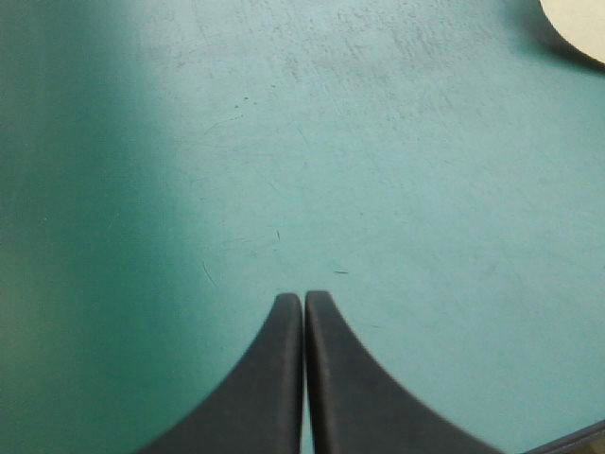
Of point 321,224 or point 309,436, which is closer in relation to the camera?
point 309,436

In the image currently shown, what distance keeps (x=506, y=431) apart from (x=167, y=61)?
396mm

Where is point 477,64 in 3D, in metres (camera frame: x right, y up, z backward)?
(0.174, 0.135, -0.457)

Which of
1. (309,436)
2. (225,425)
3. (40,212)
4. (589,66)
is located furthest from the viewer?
(589,66)

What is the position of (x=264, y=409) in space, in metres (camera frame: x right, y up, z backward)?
(-0.005, -0.030, -0.069)

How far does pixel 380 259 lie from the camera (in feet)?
1.035

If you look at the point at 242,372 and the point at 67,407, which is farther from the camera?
the point at 67,407

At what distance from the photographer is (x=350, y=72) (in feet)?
1.454

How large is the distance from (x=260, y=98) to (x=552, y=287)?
27.0 cm

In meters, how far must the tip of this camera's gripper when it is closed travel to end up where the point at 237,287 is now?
0.184

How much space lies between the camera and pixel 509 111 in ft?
1.365

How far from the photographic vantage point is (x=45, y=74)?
0.423m

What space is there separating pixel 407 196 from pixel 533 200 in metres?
0.094

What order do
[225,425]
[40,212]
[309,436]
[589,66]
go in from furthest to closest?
[589,66], [40,212], [309,436], [225,425]

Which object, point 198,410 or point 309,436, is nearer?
point 198,410

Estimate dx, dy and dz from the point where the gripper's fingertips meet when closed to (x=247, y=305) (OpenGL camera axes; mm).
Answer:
(-34, -32, -171)

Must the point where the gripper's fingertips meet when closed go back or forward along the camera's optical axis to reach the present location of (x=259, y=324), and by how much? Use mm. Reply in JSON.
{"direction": "forward", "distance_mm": 163}

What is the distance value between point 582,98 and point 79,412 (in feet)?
1.521

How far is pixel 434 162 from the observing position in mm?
374

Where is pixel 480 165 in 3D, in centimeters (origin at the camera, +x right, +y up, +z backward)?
(14.4, 3.0, -37.3)

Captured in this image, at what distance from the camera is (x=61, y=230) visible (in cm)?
32.1

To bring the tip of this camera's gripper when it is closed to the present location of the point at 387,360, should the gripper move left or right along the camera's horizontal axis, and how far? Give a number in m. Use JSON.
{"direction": "right", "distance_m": 0.050}

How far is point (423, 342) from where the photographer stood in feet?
0.919

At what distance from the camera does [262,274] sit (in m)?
0.305

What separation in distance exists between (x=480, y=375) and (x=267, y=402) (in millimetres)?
237

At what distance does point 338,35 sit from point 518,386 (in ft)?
1.179

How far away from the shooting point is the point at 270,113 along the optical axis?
1.323ft
